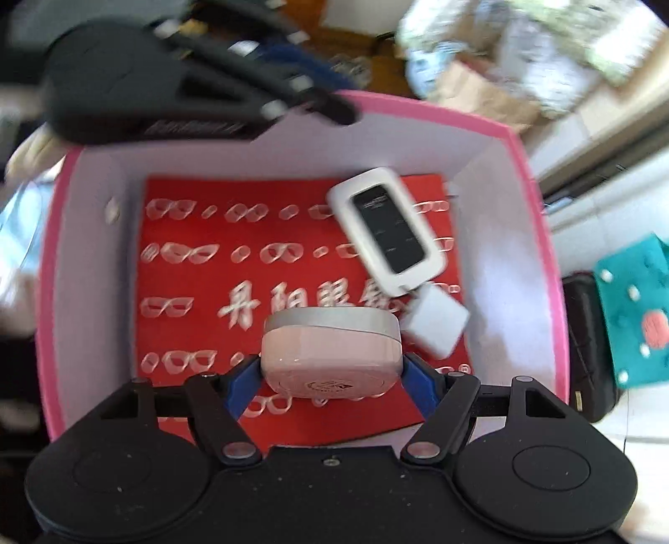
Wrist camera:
[request] Depth of the smooth rounded case at <330, 356> from the viewer?
[reply] 0.115 meters.
[request] Give me the range from the camera to point <235, 94>.
[reply] 0.089 meters.
[request] What's the straight distance from point <95, 99> over to the smooth rounded case at <330, 356>?
[reply] 0.117 meters.
[request] Which has the lower depth value, point <227, 217> or point <308, 316>?
[reply] Point <308, 316>.
[request] Would you say point <312, 364> or point <95, 99> is farther from the camera?
[reply] Point <312, 364>.
